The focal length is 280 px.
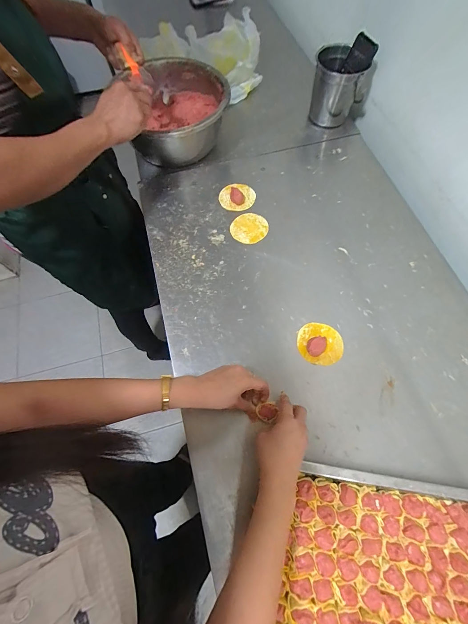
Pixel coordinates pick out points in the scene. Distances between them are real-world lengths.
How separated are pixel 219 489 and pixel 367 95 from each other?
0.974m

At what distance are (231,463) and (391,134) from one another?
2.772ft

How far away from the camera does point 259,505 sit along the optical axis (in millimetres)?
334

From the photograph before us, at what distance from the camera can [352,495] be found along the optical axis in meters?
0.412

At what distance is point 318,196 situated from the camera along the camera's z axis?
2.223ft

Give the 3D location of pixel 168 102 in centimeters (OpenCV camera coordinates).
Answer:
(-17.3, -55.7, 75.6)

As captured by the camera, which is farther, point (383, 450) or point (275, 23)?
point (275, 23)

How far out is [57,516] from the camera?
0.189 meters

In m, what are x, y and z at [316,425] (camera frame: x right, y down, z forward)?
(0.140, 0.191, 0.479)

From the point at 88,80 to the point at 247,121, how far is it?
0.435 meters

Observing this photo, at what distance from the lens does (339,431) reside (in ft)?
1.565

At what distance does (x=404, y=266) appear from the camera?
60.2 cm

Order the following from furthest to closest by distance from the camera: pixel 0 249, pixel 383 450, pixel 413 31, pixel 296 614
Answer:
pixel 0 249 → pixel 413 31 → pixel 383 450 → pixel 296 614

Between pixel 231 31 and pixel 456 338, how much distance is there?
87.5 cm

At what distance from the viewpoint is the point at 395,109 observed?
0.708m

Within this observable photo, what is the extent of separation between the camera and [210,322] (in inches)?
21.94

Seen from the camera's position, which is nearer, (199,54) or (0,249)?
(199,54)

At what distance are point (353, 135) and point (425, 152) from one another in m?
0.182

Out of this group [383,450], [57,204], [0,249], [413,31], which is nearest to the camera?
[383,450]

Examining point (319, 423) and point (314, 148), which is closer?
point (319, 423)

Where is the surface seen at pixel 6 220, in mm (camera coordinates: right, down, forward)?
(-433, -174, 539)

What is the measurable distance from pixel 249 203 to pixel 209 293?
0.252m

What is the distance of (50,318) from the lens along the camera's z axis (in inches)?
57.53
